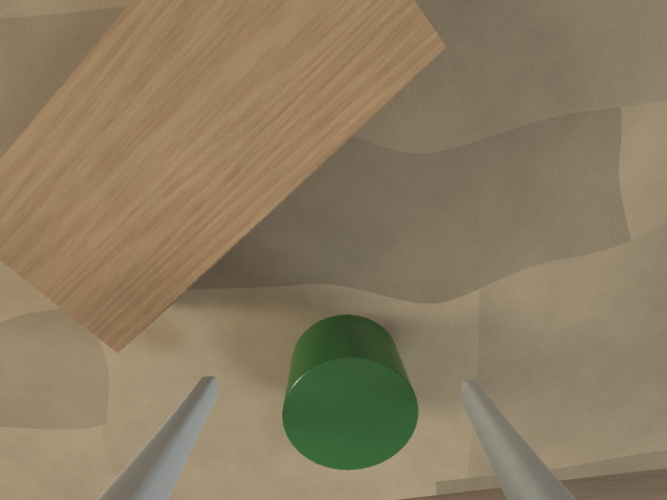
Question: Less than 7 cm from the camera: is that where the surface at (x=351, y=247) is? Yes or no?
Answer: No

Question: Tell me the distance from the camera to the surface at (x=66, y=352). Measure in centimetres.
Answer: 12.3 cm

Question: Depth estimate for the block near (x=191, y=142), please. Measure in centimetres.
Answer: 7.5 cm

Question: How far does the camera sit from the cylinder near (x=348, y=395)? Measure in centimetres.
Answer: 9.7 cm

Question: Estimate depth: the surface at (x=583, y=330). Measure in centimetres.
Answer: 12.6 cm

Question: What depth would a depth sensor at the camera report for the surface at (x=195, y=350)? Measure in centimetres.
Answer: 12.4 cm

